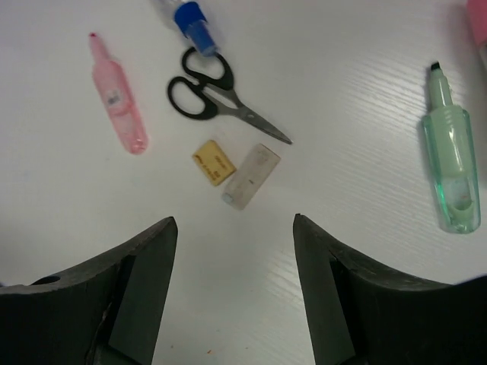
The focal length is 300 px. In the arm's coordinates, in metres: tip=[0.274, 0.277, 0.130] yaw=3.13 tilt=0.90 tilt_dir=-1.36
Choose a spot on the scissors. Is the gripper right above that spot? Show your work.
Scissors: pixel (222, 87)
Spot straight below the gripper: (273, 207)
Gap right in the picture ≈ -0.040 m
Gap up in the picture ≈ 0.101 m
Picture right, in the arm's axes = (cos(yaw), sin(yaw)) = (cos(3.13), sin(3.13)) = (-1.000, 0.012)
Picture up, in the arm's axes = (-sin(yaw), cos(yaw)) = (-0.012, -1.000)
Move = gap right × picture right + gap up × picture up = -0.040 × (-1.000, 0.012) + 0.101 × (-0.012, -1.000) = (0.039, -0.101) m
Goal = tip + move = (0.274, 0.277) + (0.039, -0.101) = (0.313, 0.176) m
Length of the move = √(0.039² + (-0.101)²) = 0.108 m
Lined up (within 0.02 m)? 0.108 ≥ 0.02, so no
